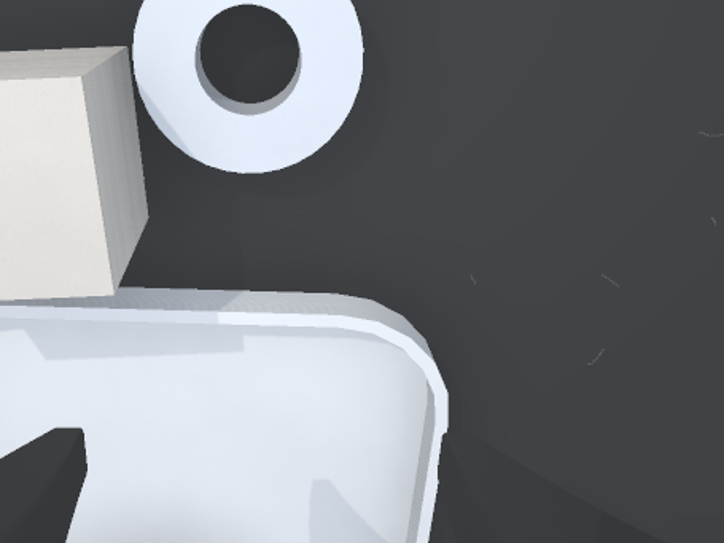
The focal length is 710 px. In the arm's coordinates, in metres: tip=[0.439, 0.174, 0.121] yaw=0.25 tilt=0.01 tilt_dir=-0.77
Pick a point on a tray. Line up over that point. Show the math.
Tray: at (199, 446)
Spot straight below the gripper: (264, 256)
Error right in the image ≈ -0.025 m
Error up in the image ≈ -0.083 m
Image right, in the arm's axes = (cos(yaw), sin(yaw)) = (cos(0.25), sin(0.25)) = (0.969, 0.247)
Image up, in the arm's axes = (-sin(yaw), cos(yaw)) = (-0.247, 0.969)
Move = error right × image right + error up × image up = -0.025 × (0.969, 0.247) + (-0.083) × (-0.247, 0.969) = (-0.004, -0.087) m
Goal = tip + move = (0.439, 0.174) + (-0.004, -0.087) = (0.435, 0.087) m
Distance to move = √((-0.004)² + (-0.087)²) = 0.087 m
Already lined up (within 0.02 m)? 0.087 ≥ 0.02, so no
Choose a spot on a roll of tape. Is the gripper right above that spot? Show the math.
Roll of tape: at (185, 78)
Spot straight below the gripper: (264, 256)
Error right in the image ≈ -0.024 m
Error up in the image ≈ 0.066 m
Image right, in the arm's axes = (cos(yaw), sin(yaw)) = (cos(0.25), sin(0.25)) = (0.969, 0.247)
Image up, in the arm's axes = (-sin(yaw), cos(yaw)) = (-0.247, 0.969)
Move = error right × image right + error up × image up = -0.024 × (0.969, 0.247) + 0.066 × (-0.247, 0.969) = (-0.040, 0.058) m
Goal = tip + move = (0.439, 0.174) + (-0.040, 0.058) = (0.399, 0.232) m
Distance to move = √((-0.040)² + 0.058²) = 0.070 m
Lined up (within 0.02 m)? 0.070 ≥ 0.02, so no
